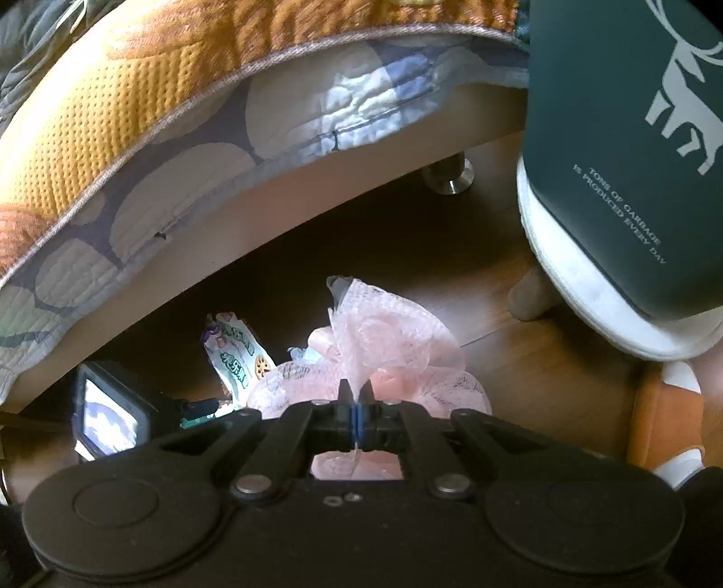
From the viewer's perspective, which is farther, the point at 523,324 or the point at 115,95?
the point at 523,324

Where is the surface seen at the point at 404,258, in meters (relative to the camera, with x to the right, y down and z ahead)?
(0.063, -0.064, 0.437)

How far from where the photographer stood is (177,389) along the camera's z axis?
1.613 feet

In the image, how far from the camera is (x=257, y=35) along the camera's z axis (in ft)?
0.381

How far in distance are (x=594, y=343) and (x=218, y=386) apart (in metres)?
0.528

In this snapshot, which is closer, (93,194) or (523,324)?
(93,194)

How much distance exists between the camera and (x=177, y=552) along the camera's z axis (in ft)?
0.112

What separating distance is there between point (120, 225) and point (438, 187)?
1.280 ft

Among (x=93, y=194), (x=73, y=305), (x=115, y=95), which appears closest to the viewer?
(x=115, y=95)

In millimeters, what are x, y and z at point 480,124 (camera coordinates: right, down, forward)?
(97, -144, 224)

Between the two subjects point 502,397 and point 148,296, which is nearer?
point 148,296

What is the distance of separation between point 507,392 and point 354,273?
25.0 cm

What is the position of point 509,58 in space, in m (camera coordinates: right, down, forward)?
(0.096, -0.158, 0.153)

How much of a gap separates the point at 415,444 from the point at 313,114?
174mm

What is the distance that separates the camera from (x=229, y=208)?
227mm

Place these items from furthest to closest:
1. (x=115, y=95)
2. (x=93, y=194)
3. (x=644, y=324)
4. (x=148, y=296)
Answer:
(x=148, y=296) → (x=644, y=324) → (x=93, y=194) → (x=115, y=95)

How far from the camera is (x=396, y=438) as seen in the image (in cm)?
9.1

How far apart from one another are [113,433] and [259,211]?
0.191 meters

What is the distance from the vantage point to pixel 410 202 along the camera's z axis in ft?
1.483

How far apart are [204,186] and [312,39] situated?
11.7 centimetres

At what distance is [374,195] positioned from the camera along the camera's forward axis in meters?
0.470

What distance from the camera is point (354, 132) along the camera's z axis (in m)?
0.179

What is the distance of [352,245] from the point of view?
1.511 feet
